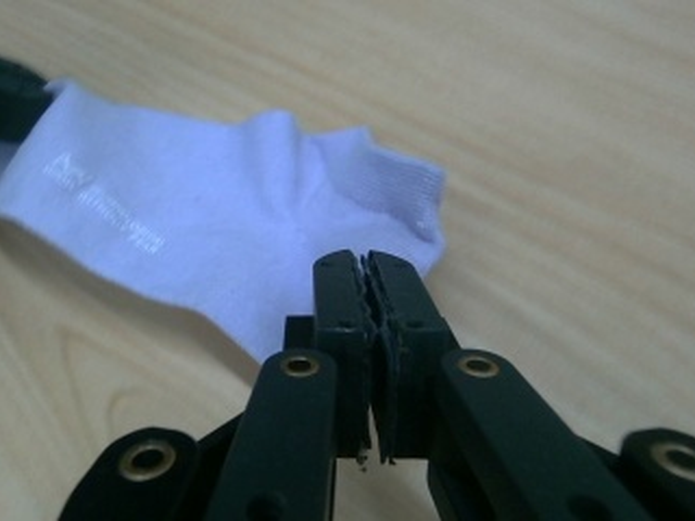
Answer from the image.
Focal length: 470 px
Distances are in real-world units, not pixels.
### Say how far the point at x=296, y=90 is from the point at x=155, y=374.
Looks like 12.0 cm.

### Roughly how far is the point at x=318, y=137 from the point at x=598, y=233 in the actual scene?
Around 9.3 cm.

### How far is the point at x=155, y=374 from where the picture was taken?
Its depth is about 12.9 cm.

